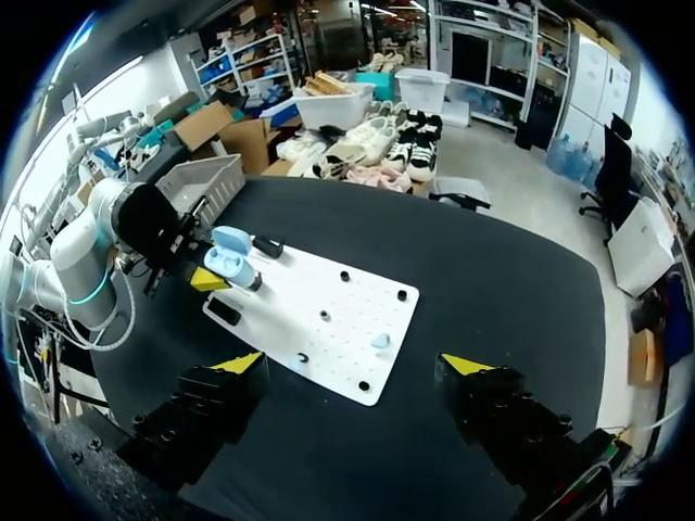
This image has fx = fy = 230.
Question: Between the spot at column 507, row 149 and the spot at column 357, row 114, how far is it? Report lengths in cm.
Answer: 196.6 cm

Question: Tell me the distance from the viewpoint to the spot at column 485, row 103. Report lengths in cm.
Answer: 186.8 cm

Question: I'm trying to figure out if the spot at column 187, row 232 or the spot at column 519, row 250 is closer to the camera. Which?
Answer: The spot at column 187, row 232

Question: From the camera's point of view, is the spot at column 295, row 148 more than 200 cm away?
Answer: No

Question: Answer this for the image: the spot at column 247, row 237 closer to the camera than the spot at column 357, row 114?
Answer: Yes

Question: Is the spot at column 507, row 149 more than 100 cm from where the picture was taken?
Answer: Yes

